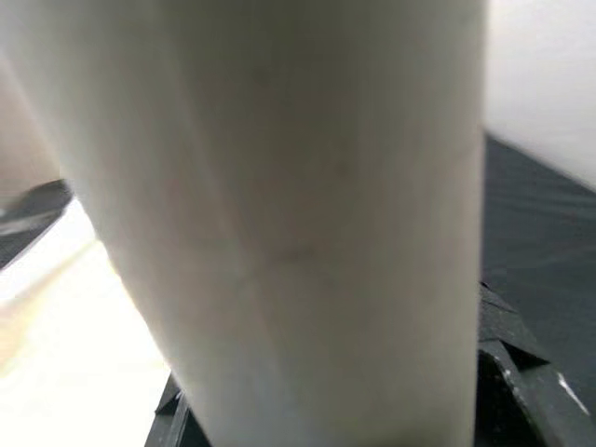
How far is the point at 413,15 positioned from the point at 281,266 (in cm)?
3.4

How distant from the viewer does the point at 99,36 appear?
4.2 cm

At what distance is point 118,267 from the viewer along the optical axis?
0.061m

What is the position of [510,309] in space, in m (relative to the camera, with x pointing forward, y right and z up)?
(0.073, 0.041, -0.018)

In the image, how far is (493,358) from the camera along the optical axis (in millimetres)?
63

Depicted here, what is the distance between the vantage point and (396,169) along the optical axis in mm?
48

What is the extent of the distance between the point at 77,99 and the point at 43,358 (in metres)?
0.286

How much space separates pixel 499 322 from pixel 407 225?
33 mm

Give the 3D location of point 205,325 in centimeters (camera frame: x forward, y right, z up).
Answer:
(5.6, -1.4, -1.6)

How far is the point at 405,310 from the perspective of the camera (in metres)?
0.056

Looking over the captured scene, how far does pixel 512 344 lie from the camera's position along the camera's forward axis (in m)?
0.065

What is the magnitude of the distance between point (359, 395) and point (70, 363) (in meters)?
0.263

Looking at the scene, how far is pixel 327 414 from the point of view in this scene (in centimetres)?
6.2

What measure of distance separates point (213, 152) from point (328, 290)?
0.024 meters

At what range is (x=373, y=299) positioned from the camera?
0.177 feet

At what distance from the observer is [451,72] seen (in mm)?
48

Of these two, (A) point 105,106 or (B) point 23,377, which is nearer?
(A) point 105,106

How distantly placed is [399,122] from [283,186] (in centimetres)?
1.6

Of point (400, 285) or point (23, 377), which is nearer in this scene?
point (400, 285)

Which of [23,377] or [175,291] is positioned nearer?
[175,291]

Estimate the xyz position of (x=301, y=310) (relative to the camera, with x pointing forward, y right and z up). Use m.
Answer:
(0.053, 0.000, -0.013)
